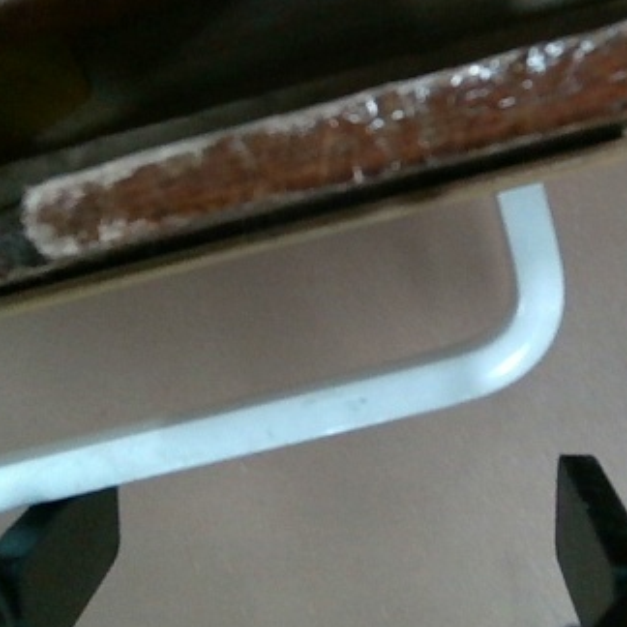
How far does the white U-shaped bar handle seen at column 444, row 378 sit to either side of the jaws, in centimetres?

Roughly 2.0 centimetres to the right for the white U-shaped bar handle seen at column 444, row 378.

